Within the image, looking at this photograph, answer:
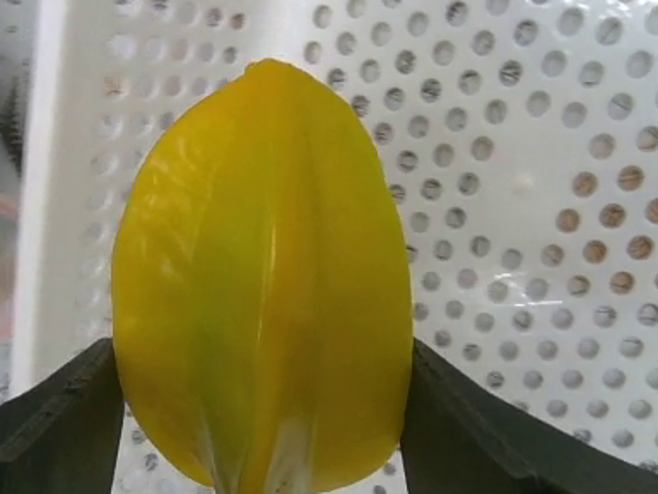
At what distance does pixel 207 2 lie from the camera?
20.7 centimetres

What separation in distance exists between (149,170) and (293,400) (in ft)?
0.153

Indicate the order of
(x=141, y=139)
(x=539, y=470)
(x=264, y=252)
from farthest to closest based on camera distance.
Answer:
(x=141, y=139) > (x=264, y=252) > (x=539, y=470)

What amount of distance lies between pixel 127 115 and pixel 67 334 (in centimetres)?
7.5

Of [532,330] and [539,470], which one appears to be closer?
[539,470]

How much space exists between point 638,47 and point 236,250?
5.66 inches

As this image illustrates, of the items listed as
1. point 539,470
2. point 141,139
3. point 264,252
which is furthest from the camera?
point 141,139

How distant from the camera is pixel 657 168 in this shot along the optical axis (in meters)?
0.198

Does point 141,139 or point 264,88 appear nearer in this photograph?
point 264,88

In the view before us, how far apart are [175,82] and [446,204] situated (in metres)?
0.096

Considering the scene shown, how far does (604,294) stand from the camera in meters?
0.212

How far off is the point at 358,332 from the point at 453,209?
4.79 inches

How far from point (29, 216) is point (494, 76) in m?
0.144

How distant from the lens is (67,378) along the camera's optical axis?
11.1 centimetres

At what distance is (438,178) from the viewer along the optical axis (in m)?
0.223

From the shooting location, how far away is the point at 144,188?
11.5cm

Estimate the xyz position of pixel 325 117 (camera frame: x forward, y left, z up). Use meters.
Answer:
(0.111, 0.001, 0.021)

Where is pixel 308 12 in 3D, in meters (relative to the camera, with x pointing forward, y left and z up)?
(0.226, 0.007, 0.078)

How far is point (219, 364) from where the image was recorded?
106 mm

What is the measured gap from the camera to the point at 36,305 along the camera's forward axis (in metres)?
0.199

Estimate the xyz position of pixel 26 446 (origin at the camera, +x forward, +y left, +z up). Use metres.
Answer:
(0.083, 0.039, -0.026)

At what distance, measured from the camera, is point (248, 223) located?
103 millimetres

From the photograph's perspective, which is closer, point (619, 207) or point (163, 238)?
point (163, 238)
